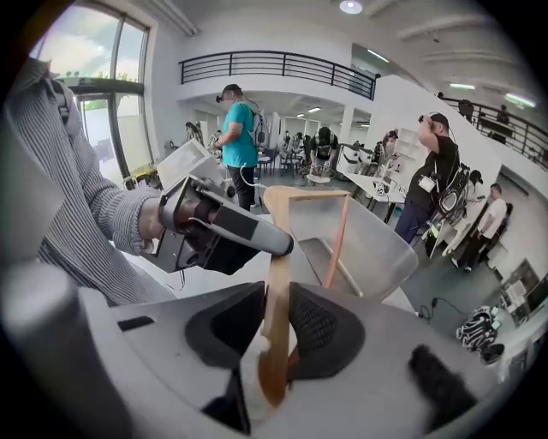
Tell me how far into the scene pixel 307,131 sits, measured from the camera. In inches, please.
207.9 in
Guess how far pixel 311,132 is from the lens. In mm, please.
5271 mm
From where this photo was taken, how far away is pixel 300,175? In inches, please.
142.4 in
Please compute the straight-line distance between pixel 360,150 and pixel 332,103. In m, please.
1.895 m
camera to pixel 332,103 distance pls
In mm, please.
3200 mm
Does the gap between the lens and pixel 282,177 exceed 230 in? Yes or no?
no
